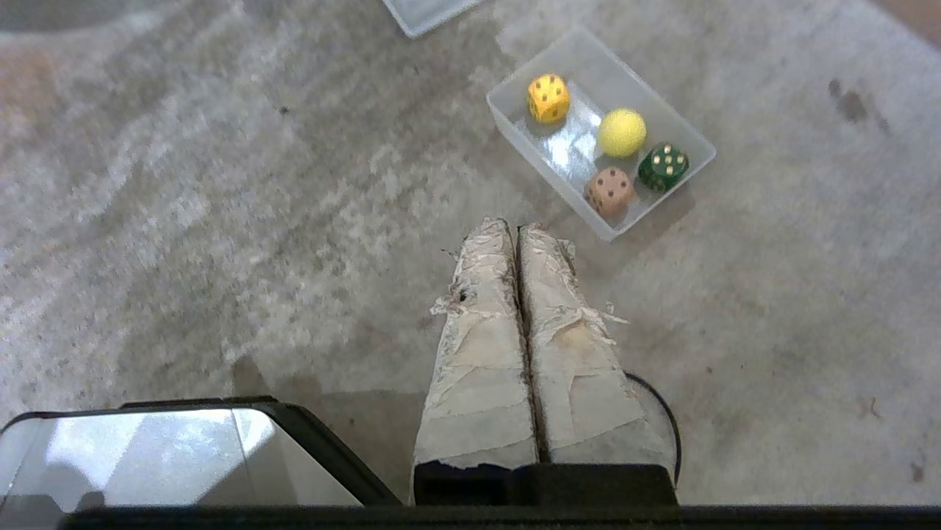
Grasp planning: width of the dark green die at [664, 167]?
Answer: 5.6 centimetres
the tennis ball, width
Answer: 6.4 centimetres
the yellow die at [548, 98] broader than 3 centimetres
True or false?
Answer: true
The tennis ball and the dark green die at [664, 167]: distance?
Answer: 7.4 centimetres
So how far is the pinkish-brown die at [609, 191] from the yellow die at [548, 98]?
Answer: 16.2 centimetres
